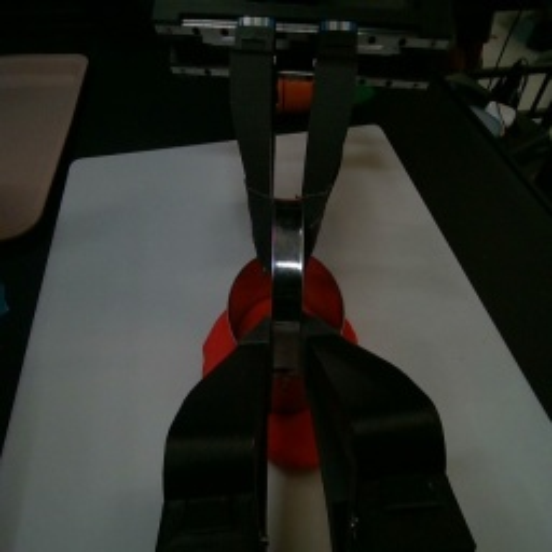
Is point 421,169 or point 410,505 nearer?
point 410,505

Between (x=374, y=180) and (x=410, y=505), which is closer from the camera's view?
(x=410, y=505)

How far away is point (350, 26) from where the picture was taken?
0.155m

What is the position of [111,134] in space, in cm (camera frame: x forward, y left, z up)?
(28.9, 14.3, 9.2)

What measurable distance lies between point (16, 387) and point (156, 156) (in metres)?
0.160

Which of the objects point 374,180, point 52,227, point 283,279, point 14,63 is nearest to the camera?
point 283,279

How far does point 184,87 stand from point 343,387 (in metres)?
0.320

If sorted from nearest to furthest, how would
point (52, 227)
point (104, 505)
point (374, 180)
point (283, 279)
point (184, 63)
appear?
point (283, 279), point (104, 505), point (184, 63), point (52, 227), point (374, 180)

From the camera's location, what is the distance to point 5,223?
0.227 metres

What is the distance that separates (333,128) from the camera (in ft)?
0.518

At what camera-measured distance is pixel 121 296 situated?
0.202 metres

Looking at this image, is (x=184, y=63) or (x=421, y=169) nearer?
(x=184, y=63)

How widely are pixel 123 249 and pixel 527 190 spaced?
0.317 m

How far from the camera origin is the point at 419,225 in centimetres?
24.6

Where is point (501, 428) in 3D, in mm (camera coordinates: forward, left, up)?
(170, -115, -58)

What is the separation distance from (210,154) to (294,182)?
74mm

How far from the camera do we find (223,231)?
0.234m

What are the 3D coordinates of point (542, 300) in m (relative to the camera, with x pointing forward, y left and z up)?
(0.216, -0.173, -0.012)

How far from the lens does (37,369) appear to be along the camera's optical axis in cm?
17.5

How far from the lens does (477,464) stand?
6.30 inches

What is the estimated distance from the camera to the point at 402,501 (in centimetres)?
6.9

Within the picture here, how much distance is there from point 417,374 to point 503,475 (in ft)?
0.165

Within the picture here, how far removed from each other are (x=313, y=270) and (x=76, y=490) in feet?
0.435
